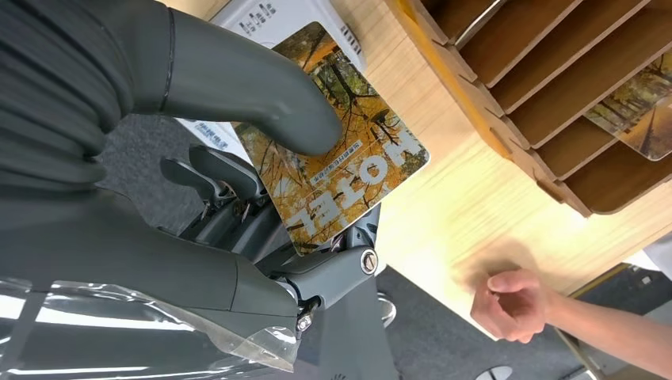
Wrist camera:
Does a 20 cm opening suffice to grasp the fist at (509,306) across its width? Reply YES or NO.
YES
